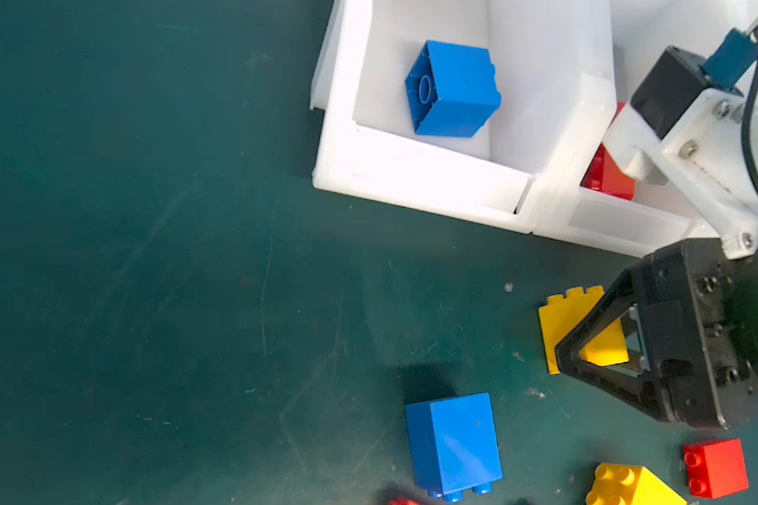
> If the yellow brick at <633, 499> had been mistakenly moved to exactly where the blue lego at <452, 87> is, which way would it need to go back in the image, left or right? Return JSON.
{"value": "right"}
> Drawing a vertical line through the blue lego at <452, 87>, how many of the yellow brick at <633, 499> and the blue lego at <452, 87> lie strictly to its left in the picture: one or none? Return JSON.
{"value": "none"}
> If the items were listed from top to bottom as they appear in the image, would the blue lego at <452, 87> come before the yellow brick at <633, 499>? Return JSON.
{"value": "yes"}
